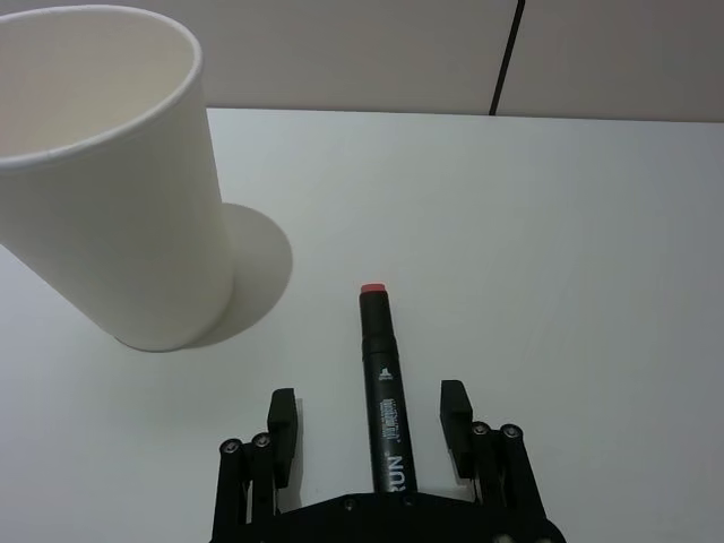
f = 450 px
Operator: From the camera's viewpoint, is the spot at [384, 330] closer in than the spot at [248, 80]?
Robot: Yes.
Operator: Camera-to-spot at [32, 408] range? [centimeters]
Robot: The camera is 17.3 cm from the spot at [32, 408].
Operator: How long would a straight line from the spot at [640, 471] to the spot at [214, 195] be? [centimeters]
Robot: Roughly 18.2 cm in a straight line.
